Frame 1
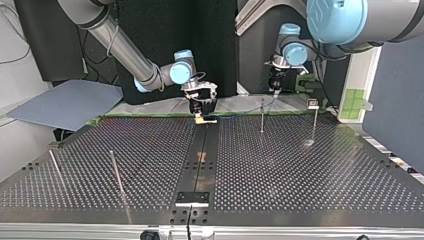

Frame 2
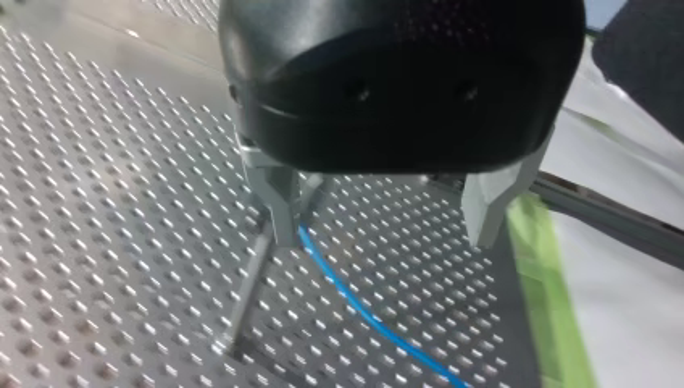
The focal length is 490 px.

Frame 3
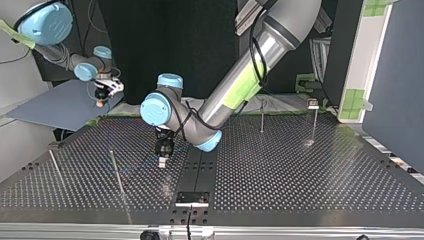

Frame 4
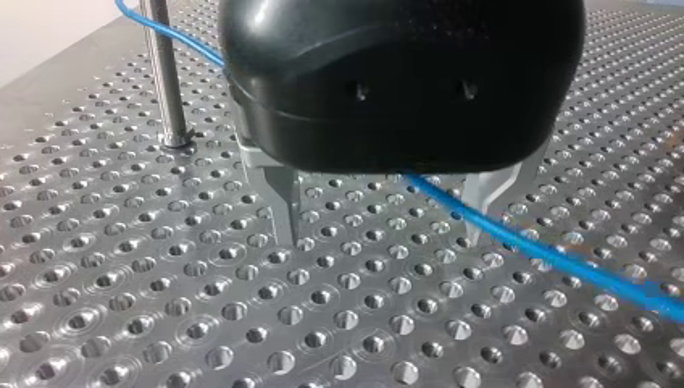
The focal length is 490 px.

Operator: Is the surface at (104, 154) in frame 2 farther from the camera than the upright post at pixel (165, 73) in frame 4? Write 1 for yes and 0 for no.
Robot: 1
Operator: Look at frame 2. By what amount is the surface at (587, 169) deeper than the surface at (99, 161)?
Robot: 0.278 m
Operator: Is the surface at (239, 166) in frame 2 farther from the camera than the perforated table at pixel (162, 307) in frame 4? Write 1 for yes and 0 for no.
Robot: 1
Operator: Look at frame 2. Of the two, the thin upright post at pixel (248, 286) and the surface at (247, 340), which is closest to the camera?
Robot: the thin upright post at pixel (248, 286)
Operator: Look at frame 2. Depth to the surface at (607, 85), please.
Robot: 0.975 m
